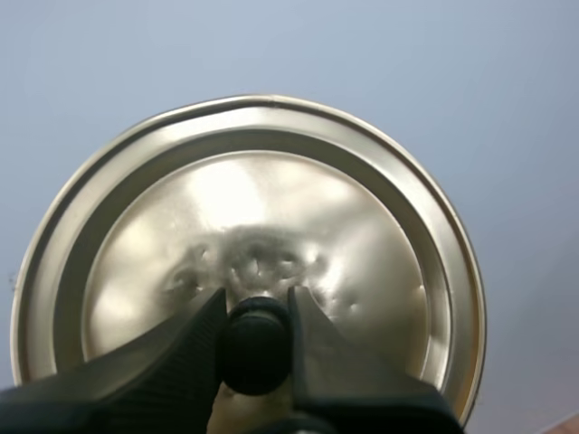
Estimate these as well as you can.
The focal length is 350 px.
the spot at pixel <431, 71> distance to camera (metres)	0.363
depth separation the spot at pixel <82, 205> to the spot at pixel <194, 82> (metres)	0.231
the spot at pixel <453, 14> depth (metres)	0.356
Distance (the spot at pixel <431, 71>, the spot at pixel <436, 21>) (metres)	0.050
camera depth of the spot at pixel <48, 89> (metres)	0.365
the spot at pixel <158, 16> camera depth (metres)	0.365
